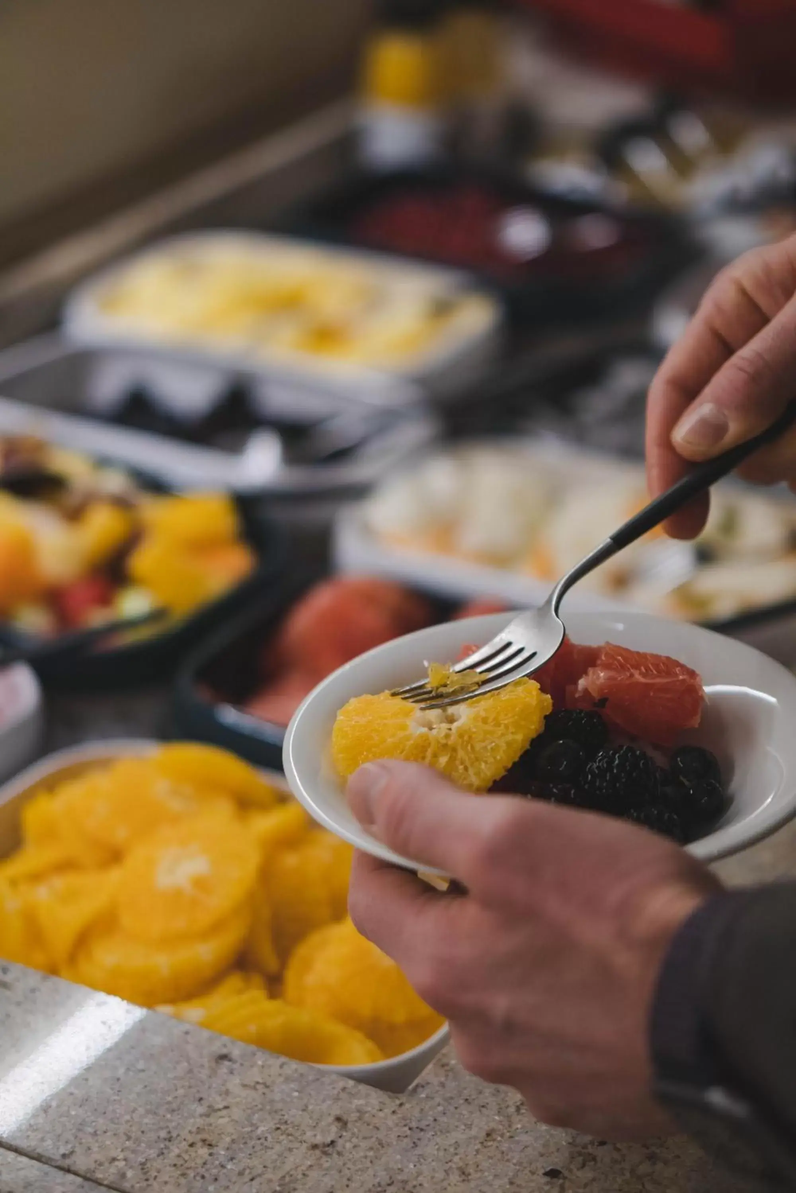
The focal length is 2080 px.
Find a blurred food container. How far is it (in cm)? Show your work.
Pixel: (293, 314)
Opposite edges: (74, 292), (496, 339)
Size in pixels = √((496 − 74)² + (339 − 292)²) = 425 px
Physical size ≈ 26.9 cm
Depth = focal length × physical size ÷ size in pixels = 2080 × 26.9 ÷ 425 = 131.7 cm
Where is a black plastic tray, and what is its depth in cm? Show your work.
Pixel: (539, 282)
Opposite edges: (293, 210), (672, 274)
Size in pixels = √((672 − 293)² + (274 − 210)²) = 384 px
Physical size ≈ 26.5 cm
Depth = focal length × physical size ÷ size in pixels = 2080 × 26.5 ÷ 384 = 143.5 cm
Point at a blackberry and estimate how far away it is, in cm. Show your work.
Pixel: (619, 779)
Opposite edges: (584, 791), (655, 768)
Size in pixels = √((655 − 584)² + (791 − 768)²) = 75 px
Physical size ≈ 2.3 cm
Depth = focal length × physical size ÷ size in pixels = 2080 × 2.3 ÷ 75 = 63.8 cm
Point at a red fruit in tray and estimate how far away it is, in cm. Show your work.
Pixel: (344, 624)
Opposite edges: (265, 656), (419, 597)
Size in pixels = √((419 − 265)² + (656 − 597)²) = 165 px
Physical size ≈ 7.6 cm
Depth = focal length × physical size ÷ size in pixels = 2080 × 7.6 ÷ 165 = 95.8 cm
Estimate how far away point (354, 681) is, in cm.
70.2
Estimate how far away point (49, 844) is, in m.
0.806
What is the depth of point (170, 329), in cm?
129.6
